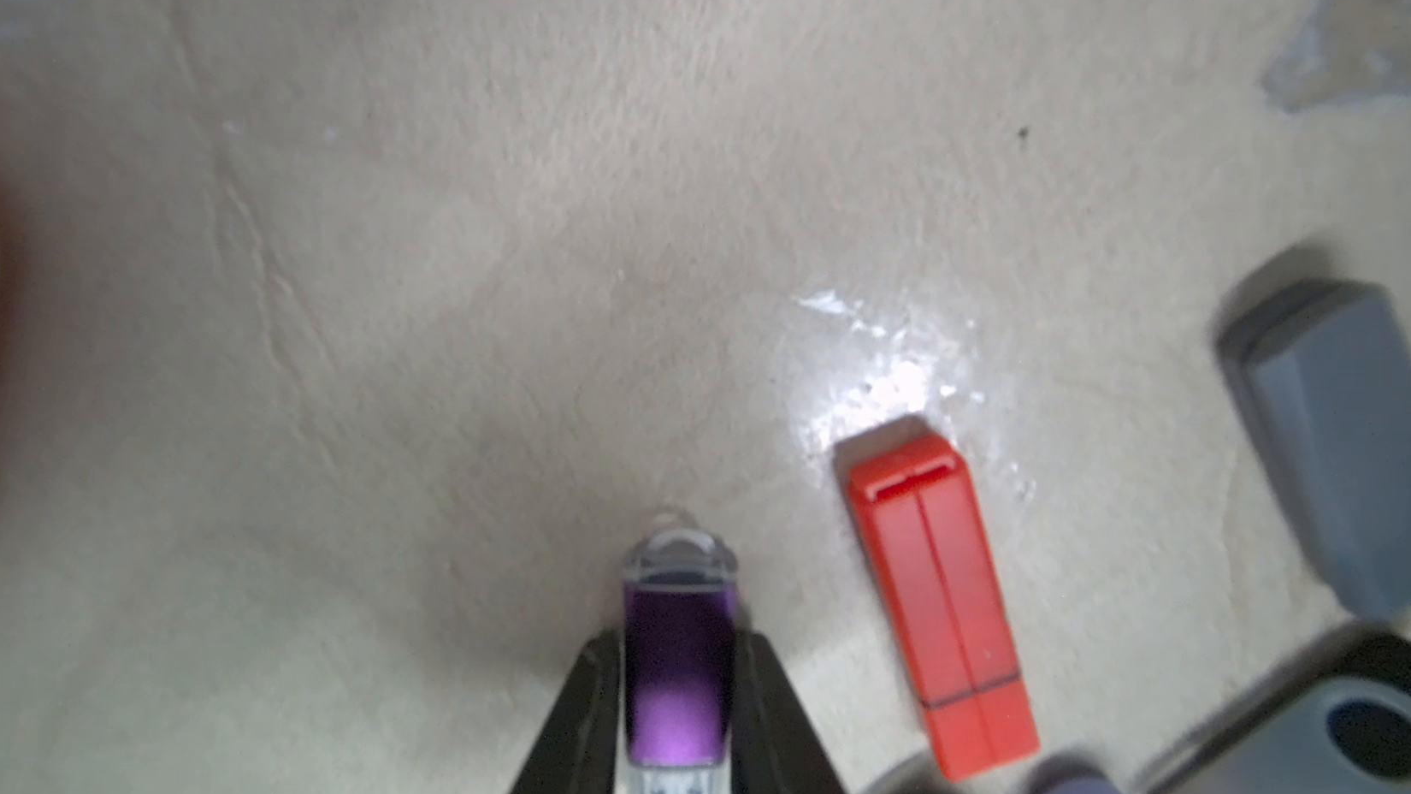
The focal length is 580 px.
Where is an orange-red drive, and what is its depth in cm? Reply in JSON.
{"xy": [910, 493], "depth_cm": 8.0}
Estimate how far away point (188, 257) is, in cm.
6.9
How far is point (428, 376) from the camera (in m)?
0.07
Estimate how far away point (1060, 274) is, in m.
0.07
